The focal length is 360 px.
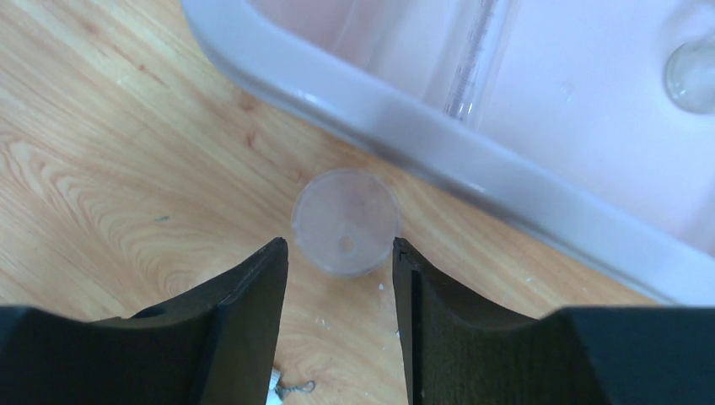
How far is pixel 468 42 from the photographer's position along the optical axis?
0.21 meters

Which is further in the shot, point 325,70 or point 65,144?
point 65,144

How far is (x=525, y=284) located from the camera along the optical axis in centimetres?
21.8

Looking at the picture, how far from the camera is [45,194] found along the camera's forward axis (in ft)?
0.69

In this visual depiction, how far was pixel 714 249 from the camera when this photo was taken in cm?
21.4

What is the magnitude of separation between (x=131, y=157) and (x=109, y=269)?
0.07 metres

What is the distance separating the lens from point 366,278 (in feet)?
0.71

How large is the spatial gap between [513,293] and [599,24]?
0.17 m

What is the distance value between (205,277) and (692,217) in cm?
29.4

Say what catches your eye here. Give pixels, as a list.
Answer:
- small clear round dish (346,221)

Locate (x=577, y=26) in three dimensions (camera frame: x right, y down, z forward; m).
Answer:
(0.134, -0.105, 0.216)

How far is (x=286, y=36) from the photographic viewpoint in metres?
0.07

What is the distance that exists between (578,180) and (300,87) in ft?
0.68

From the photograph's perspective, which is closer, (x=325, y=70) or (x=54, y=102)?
(x=325, y=70)

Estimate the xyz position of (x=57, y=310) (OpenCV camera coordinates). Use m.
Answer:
(-0.174, 0.065, 0.210)

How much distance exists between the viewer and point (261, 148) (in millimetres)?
214

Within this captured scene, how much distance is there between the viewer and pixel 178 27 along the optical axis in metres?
0.21
